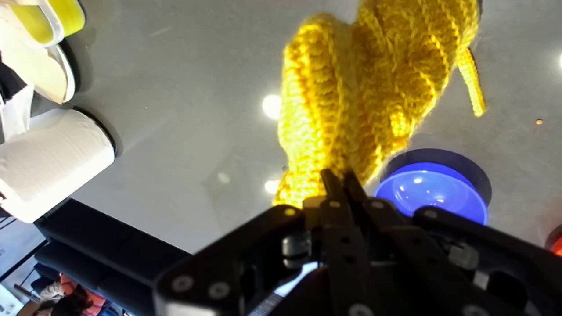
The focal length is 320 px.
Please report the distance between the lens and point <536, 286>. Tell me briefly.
About 9.1 cm from the camera.
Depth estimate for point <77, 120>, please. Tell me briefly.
68.1 cm.
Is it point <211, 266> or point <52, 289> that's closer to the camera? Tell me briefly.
Looks like point <211, 266>.
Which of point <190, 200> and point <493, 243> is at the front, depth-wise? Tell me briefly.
Point <493, 243>.
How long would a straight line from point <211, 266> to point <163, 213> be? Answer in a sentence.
I get 81.4 cm.
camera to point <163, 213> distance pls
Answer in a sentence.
That's 84.3 cm.
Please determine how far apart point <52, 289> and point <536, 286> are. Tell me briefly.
Looks like 343.7 cm.
